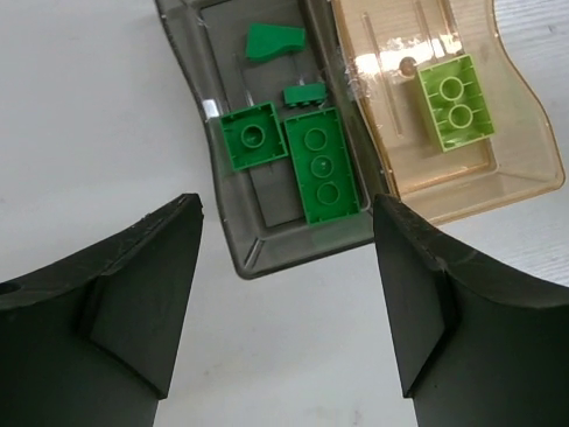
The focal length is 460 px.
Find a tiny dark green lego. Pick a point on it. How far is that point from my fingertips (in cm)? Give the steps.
Where the fingertips would meet: pixel (283, 203), depth ≈ 14.9 cm
Tiny dark green lego: pixel (253, 132), depth ≈ 26.0 cm
Forward = object depth - fingertip depth = 26.0 - 14.9 = 11.1 cm
Right of the fingertips ≈ -2.2 cm
Down from the fingertips ≈ -2.8 cm
Straight-line distance = √(forward² + right² + down²) = √(11.1² + (-2.2)² + (-2.8)²) = 11.7 cm
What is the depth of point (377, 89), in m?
0.27
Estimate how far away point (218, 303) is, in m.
0.28
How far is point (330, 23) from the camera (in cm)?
22.4
